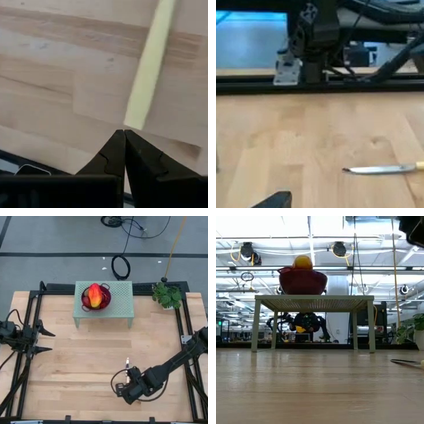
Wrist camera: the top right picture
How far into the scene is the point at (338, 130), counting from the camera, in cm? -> Looks like 63.3 cm.
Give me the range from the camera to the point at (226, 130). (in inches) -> It's roughly 25.4 in from the lens.
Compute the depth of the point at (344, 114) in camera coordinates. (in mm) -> The point at (344, 114) sits about 692 mm away.
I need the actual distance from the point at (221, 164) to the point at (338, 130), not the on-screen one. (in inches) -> About 7.9 in, straight-line.
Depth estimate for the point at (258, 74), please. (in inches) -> About 35.1 in.
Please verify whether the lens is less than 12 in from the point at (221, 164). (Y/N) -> N
